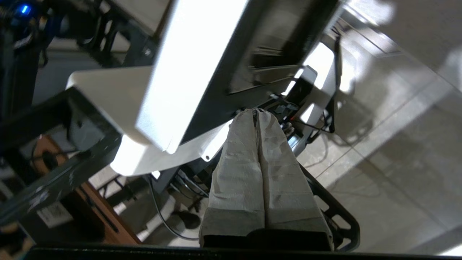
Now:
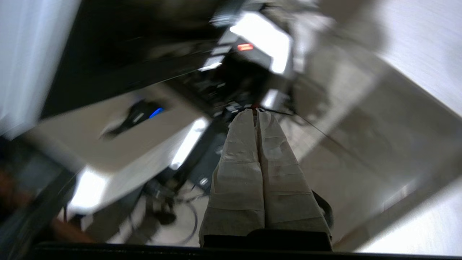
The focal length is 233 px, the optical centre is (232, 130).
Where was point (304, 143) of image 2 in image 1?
[340, 165]
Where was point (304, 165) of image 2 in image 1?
[337, 188]
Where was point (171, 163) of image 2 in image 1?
[203, 154]
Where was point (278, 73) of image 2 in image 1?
[320, 89]
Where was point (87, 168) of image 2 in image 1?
[125, 136]
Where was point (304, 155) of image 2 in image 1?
[339, 177]
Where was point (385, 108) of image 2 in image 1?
[438, 137]
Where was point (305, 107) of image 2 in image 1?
[345, 126]
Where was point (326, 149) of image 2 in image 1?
[365, 174]
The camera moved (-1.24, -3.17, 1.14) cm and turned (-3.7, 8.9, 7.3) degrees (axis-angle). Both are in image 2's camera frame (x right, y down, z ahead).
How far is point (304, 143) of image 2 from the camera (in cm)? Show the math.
Match in image 1: (340, 165)
Lens distortion: small
Corrected for the turn = (340, 165) rotated by (3.7, -8.9, -7.3) degrees = (301, 137)
Shift in y = 137 - 143 = -6 px, too small to triangulate
Estimated depth ≈ 117.0 cm
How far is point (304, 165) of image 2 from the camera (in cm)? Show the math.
Match in image 1: (337, 188)
Lens distortion: small
Corrected for the turn = (337, 188) rotated by (3.7, -8.9, -7.3) degrees = (300, 159)
Shift in y = 159 - 165 = -6 px, too small to triangulate
Estimated depth ≈ 121.1 cm
